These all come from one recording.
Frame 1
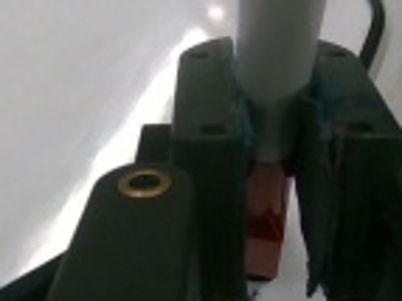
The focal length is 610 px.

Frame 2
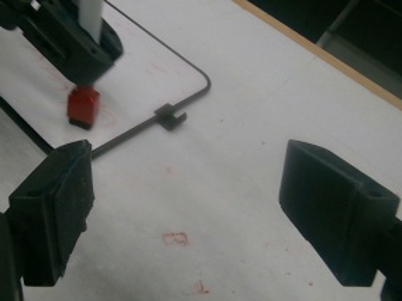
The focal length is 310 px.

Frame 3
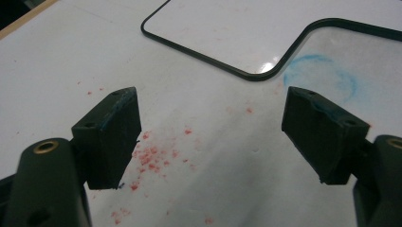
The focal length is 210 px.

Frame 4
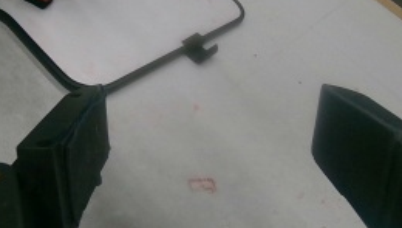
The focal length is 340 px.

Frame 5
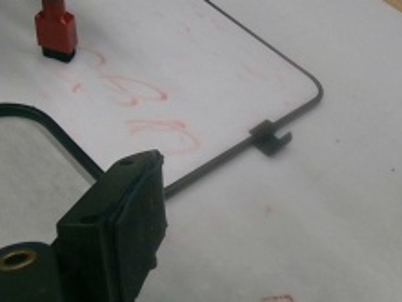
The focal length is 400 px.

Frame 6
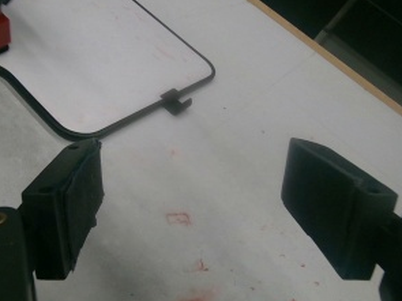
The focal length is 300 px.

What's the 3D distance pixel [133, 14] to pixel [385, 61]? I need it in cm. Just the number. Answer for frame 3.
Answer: 25.2
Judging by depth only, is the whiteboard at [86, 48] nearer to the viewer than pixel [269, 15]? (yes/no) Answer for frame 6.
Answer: yes
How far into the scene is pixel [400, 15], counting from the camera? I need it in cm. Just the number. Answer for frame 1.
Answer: 16.8
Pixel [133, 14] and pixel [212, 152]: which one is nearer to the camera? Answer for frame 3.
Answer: pixel [212, 152]
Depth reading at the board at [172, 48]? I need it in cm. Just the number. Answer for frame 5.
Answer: 25.5
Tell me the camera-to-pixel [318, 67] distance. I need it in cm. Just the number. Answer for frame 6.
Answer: 38.8
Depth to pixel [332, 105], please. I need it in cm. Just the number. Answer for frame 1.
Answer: 8.8
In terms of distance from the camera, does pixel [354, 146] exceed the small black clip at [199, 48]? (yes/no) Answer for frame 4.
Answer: no
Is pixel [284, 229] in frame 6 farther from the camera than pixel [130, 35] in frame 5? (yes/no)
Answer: no
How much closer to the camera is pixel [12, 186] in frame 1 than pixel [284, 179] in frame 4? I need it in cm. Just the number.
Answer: 4.3
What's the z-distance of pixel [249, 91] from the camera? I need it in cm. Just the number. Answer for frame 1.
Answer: 9.5
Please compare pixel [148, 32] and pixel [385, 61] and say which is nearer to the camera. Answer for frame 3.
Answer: pixel [385, 61]
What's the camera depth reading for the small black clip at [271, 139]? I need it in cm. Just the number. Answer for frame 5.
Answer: 21.4
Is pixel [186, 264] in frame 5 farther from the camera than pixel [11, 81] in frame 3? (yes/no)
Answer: no
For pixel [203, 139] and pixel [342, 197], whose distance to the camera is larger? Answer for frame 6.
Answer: pixel [203, 139]
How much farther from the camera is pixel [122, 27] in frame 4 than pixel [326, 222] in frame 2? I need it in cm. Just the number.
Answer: 11.7
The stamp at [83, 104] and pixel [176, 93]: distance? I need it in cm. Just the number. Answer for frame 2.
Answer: 9.1
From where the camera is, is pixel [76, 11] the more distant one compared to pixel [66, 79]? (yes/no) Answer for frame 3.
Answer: yes
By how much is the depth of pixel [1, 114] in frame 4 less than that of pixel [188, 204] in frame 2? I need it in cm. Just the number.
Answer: 3.8
